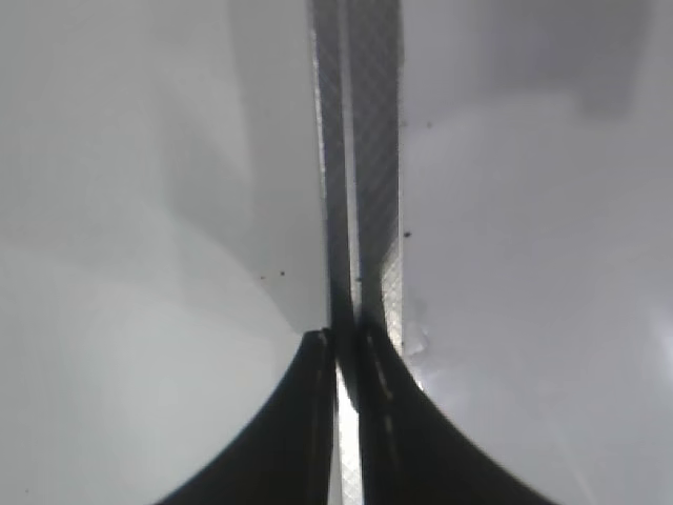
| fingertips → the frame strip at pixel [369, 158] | 53mm |
